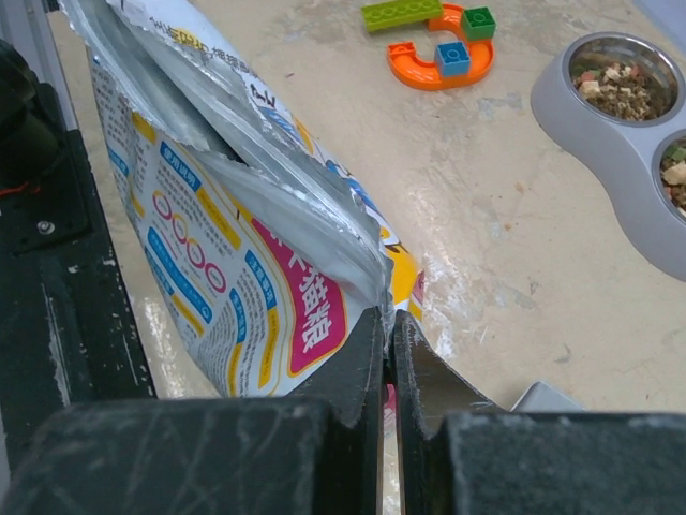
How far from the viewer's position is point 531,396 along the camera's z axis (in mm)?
364

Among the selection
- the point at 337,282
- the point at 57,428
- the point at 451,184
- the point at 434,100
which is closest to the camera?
the point at 57,428

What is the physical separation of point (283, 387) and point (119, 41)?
0.460 feet

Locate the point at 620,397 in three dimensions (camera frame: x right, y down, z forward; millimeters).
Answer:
(244, 123, 382)

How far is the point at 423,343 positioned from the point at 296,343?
0.085m

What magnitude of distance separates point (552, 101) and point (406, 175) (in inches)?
7.20

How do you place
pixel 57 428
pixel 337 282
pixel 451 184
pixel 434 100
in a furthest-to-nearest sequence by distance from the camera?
1. pixel 434 100
2. pixel 451 184
3. pixel 337 282
4. pixel 57 428

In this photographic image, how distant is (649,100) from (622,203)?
144mm

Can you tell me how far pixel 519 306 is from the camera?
421mm

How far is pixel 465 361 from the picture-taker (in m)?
0.404

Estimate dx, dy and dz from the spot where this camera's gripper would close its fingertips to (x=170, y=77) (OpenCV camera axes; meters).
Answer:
(-0.072, -0.089, 0.018)

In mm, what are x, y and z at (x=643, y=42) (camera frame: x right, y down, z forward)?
(337, -242, 488)

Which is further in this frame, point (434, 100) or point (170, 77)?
point (434, 100)

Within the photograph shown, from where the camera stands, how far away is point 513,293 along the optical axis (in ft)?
1.400

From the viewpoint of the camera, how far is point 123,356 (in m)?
0.421

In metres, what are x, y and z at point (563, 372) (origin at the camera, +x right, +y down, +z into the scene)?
(0.196, 0.103, 0.394)

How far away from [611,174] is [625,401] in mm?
229

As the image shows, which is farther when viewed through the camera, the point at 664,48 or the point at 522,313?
the point at 664,48

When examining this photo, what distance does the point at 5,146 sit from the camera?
0.439 m

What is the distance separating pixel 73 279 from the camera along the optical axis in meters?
0.452

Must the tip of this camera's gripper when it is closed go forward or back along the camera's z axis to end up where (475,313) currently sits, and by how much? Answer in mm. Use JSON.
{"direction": "forward", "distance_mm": 274}

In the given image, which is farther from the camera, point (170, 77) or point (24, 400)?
point (24, 400)

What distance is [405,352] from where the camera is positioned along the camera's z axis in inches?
4.08

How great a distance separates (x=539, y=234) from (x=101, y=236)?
0.428m

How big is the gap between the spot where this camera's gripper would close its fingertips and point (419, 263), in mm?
304

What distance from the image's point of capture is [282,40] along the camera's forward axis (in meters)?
0.575

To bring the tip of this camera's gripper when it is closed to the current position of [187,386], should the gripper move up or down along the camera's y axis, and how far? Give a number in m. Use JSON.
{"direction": "down", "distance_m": 0.082}
